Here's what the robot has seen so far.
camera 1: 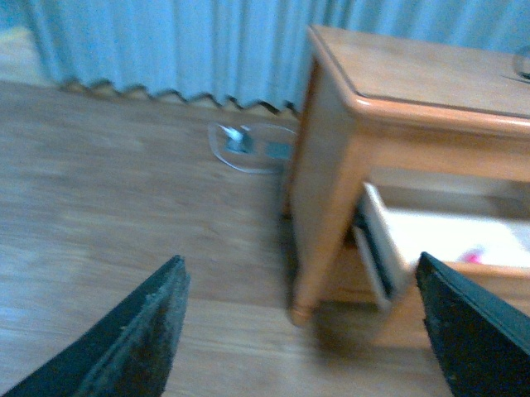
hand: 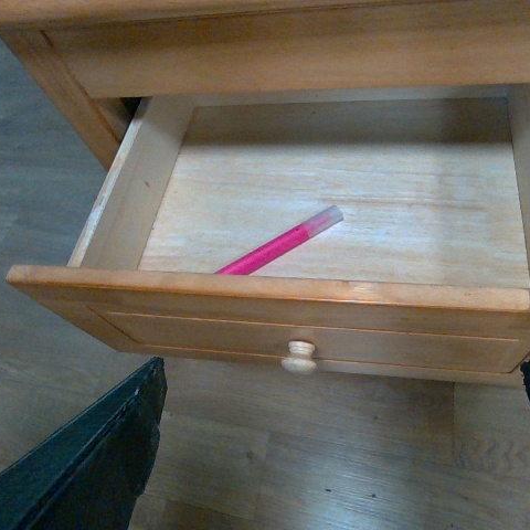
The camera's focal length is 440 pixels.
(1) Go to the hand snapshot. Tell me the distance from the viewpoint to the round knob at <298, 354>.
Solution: Looks like 29.6 centimetres.
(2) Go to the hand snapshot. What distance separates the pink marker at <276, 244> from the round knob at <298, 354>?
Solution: Somewhere around 11.4 centimetres.
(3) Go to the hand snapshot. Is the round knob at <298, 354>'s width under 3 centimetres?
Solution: yes
